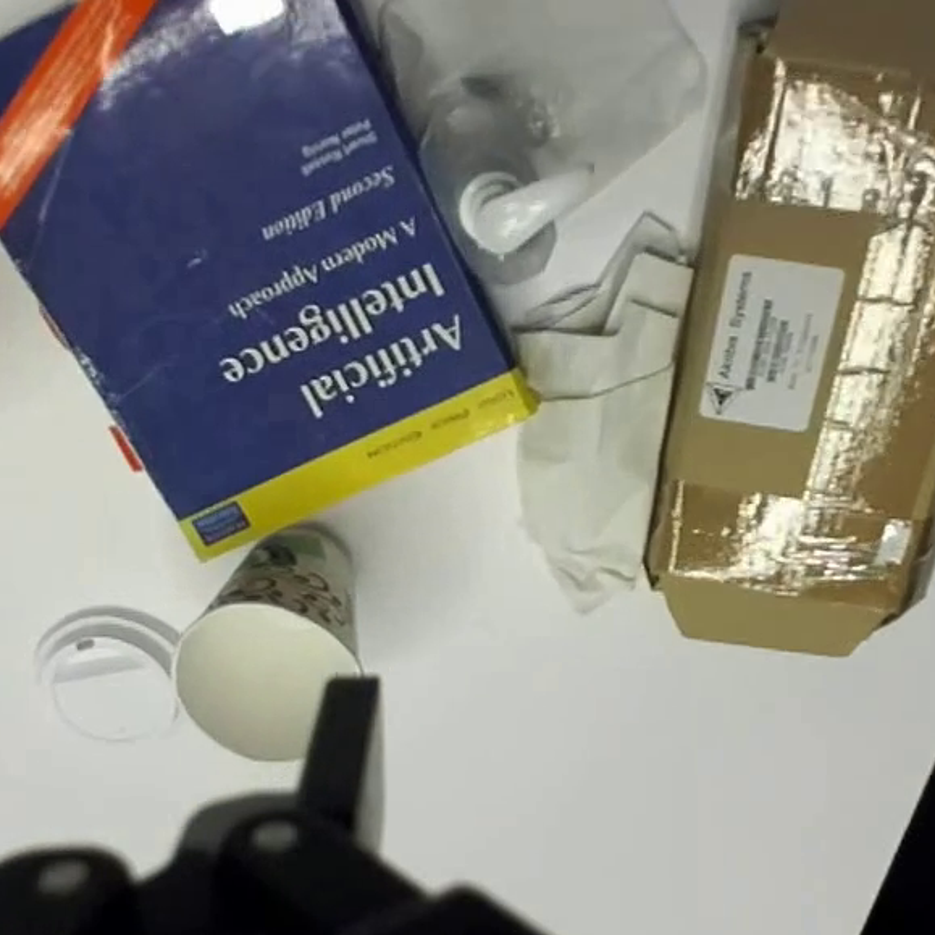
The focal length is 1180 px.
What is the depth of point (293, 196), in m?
0.52
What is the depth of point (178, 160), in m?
0.51
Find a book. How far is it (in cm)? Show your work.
Position in the image: (223, 265)
Edges: (52, 327), (413, 158)
Apparent span = √((413 - 52)² + (327 - 158)²) = 399 px
Physical span ≈ 18.1 cm
Depth = focal length × physical span / apparent span = 1180 × 18.1 / 399 = 53.5 cm
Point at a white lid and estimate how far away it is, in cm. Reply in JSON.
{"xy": [109, 680], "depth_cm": 66.0}
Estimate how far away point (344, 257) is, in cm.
52.8
